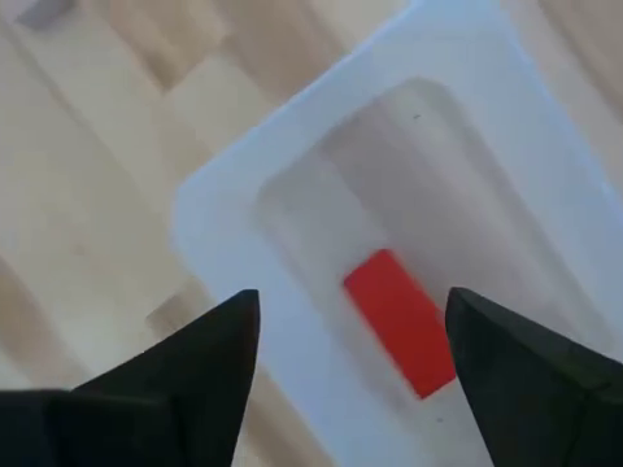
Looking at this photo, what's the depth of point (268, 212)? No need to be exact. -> Its depth is about 21 cm.
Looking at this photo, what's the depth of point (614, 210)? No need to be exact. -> Its depth is about 19 cm.
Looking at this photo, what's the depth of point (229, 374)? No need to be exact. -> Its depth is about 8 cm.
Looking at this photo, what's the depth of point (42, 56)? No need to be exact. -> Its depth is about 22 cm.
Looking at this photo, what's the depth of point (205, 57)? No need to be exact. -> Its depth is about 21 cm.
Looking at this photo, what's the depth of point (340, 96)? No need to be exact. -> Its depth is about 20 cm.
